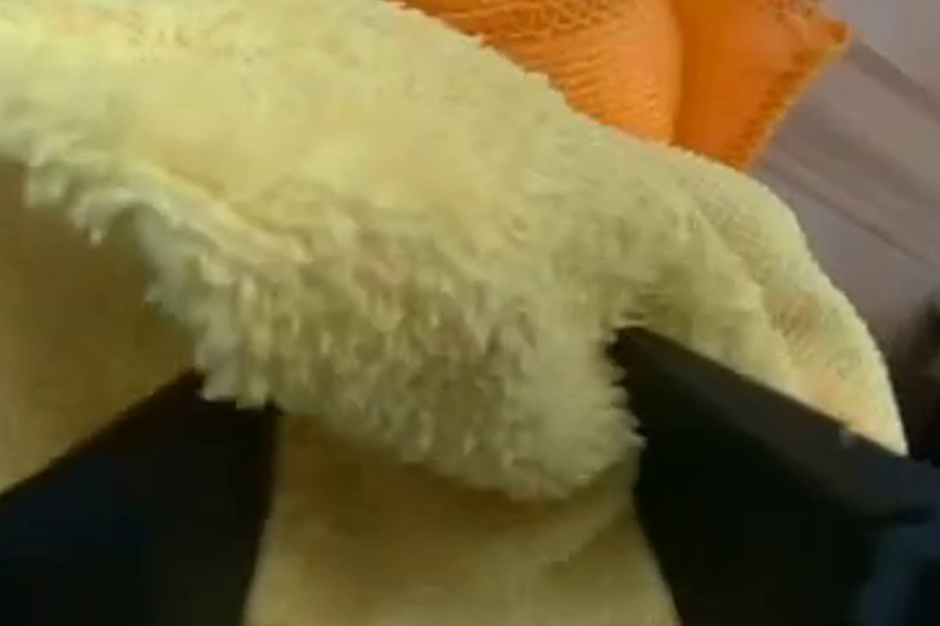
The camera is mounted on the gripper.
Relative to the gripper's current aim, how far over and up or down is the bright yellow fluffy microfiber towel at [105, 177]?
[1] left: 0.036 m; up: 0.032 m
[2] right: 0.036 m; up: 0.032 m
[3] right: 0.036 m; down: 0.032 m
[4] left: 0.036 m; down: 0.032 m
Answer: 1
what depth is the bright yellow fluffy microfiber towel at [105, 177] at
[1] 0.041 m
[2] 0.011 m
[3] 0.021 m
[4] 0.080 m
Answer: 4
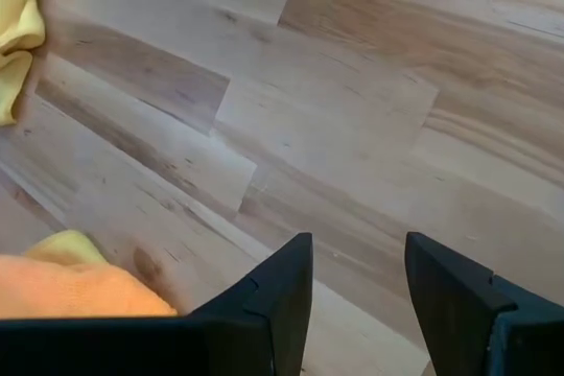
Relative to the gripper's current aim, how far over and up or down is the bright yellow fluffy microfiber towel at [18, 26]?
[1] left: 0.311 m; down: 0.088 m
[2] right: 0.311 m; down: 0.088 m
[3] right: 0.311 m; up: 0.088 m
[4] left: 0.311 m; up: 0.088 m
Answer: 4
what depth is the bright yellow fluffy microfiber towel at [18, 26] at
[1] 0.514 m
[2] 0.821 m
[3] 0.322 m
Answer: 3
